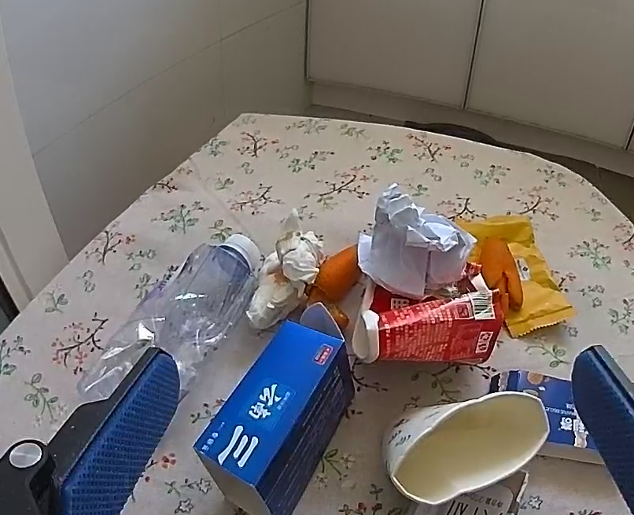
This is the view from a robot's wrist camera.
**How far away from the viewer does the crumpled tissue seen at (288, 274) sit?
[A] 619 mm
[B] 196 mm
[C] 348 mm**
C

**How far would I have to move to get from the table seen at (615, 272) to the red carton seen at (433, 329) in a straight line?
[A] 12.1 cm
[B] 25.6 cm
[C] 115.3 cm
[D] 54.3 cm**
B

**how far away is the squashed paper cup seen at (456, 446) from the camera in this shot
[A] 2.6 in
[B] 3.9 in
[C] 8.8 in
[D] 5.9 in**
C

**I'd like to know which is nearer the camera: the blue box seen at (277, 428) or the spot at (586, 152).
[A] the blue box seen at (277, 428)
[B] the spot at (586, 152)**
A

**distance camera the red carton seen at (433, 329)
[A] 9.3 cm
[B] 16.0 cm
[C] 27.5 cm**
C

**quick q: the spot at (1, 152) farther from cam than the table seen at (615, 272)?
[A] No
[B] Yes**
A

